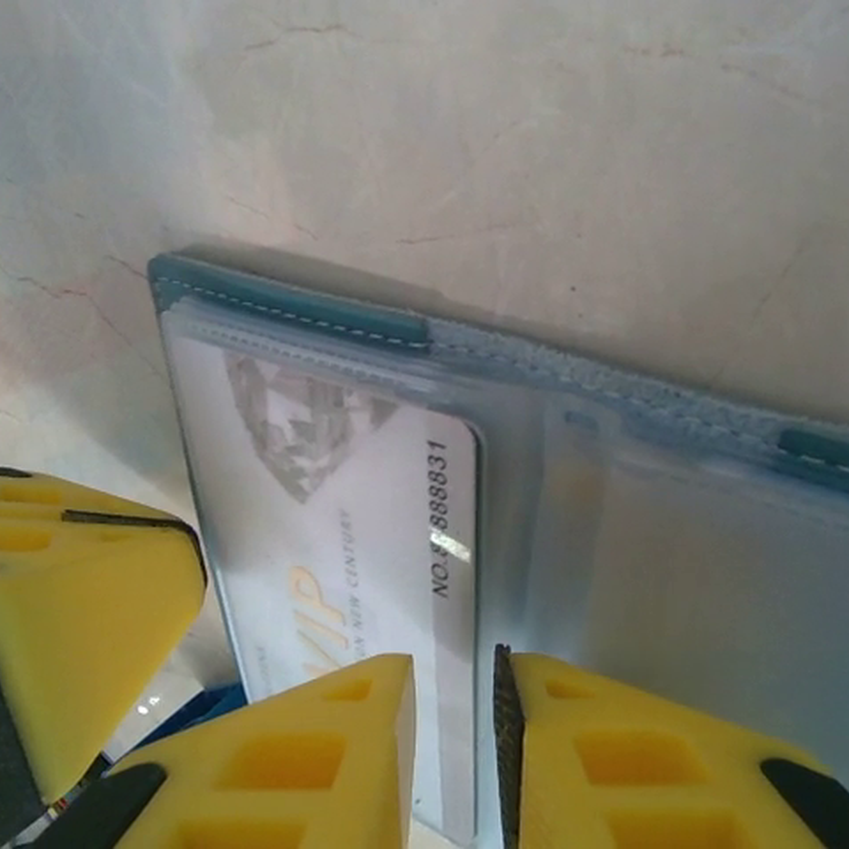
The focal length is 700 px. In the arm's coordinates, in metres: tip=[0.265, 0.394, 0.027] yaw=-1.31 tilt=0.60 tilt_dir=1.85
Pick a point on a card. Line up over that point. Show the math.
Card: pixel (331, 513)
Spot straight below the gripper: (478, 664)
Gap right in the picture ~ -0.026 m
Gap up in the picture ~ 0.016 m
Picture right, in the arm's axes = (cos(yaw), sin(yaw)) = (cos(-1.31), sin(-1.31)) = (0.258, -0.966)
Picture up, in the arm's axes = (-sin(yaw), cos(yaw)) = (0.966, 0.258)
Move = gap right * picture right + gap up * picture up = -0.026 * (0.258, -0.966) + 0.016 * (0.966, 0.258) = (0.009, 0.029) m
New position = tip + move = (0.265, 0.394) + (0.009, 0.029) = (0.274, 0.423) m
Length of the move = sqrt(0.009**2 + 0.029**2) = 0.030 m
Lined up to begin with (within 0.02 m)? 0.030 >= 0.02, so no
